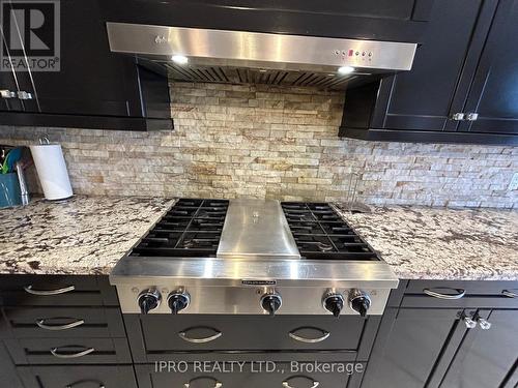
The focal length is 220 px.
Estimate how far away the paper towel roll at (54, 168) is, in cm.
119.8
